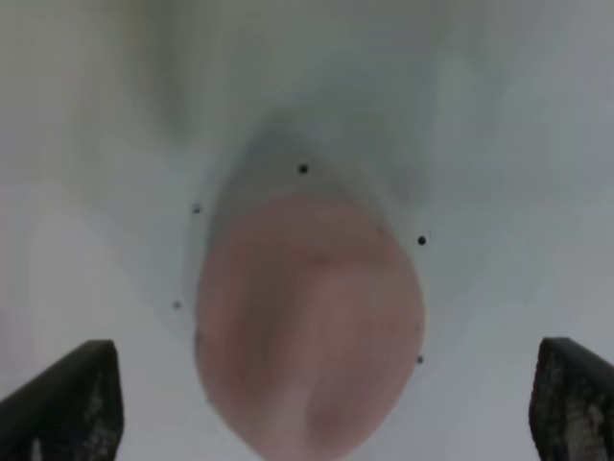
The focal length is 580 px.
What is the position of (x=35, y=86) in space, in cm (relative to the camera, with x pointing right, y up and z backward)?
(-7.8, 4.3, -16.9)

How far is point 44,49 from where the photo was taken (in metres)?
0.166

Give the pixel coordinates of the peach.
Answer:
(307, 327)

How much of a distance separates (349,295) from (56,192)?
0.094 metres

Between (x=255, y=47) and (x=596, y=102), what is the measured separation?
9.8 cm

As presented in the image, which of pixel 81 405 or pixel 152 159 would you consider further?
pixel 152 159

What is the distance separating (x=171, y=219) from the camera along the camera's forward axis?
0.582ft

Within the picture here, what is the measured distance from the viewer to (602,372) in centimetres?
10.1

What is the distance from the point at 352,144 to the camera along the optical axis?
17.1 centimetres

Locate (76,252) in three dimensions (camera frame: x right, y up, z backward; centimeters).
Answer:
(-7.1, -0.6, -18.1)

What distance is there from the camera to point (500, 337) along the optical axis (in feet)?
0.605

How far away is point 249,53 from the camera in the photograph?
0.165 metres

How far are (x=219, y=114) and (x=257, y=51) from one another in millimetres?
21

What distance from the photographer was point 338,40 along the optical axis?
0.164 metres

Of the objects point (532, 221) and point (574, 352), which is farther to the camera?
point (532, 221)

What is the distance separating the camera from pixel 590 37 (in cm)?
16.3

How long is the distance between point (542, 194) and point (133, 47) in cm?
12.6

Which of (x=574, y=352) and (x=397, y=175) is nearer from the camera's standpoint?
(x=574, y=352)
